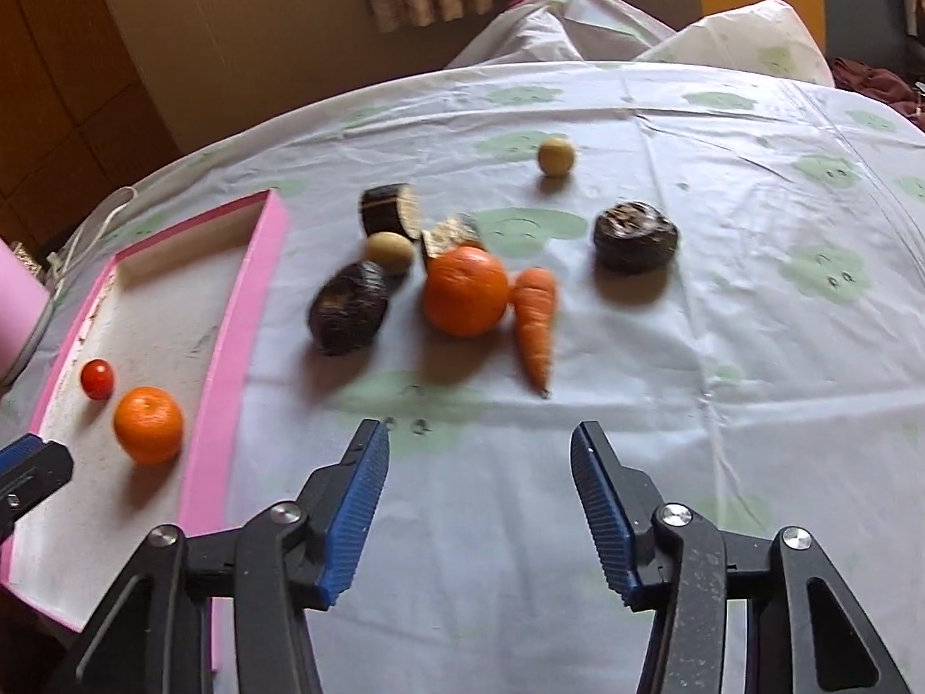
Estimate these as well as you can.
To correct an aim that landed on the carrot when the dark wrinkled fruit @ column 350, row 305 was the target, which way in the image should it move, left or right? Left
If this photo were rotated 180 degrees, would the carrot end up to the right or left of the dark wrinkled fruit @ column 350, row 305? Left
